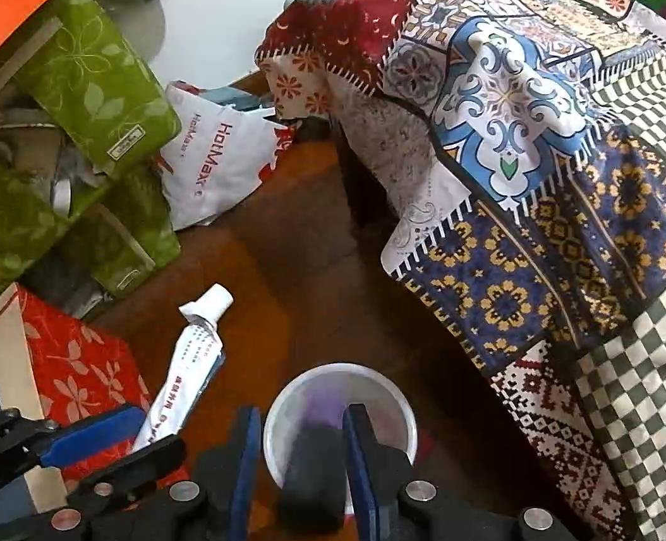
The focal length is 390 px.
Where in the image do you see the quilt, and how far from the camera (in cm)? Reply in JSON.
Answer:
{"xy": [591, 188], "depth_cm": 23.0}

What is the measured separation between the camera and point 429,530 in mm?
61

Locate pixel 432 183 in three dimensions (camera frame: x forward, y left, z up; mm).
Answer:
(282, -75, 66)

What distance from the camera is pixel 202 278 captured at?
0.79 m

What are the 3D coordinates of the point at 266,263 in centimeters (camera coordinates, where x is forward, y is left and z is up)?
(78.0, 13.4, 1.4)

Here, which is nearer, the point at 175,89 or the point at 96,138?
the point at 96,138

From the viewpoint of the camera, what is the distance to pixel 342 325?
0.70 metres

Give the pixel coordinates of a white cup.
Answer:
[339, 416]

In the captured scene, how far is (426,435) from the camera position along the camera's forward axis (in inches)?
23.00

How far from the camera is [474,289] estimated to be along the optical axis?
12.09 inches

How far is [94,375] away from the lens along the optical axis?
0.52 metres

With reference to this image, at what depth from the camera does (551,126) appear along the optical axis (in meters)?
0.23

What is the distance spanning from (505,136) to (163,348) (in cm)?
71.6

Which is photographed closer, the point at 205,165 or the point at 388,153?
the point at 388,153

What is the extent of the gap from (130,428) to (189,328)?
0.194ft

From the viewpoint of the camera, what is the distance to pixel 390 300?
0.70m

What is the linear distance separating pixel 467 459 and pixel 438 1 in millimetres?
620

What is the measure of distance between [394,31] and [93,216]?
0.59 meters

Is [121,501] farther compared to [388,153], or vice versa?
[388,153]
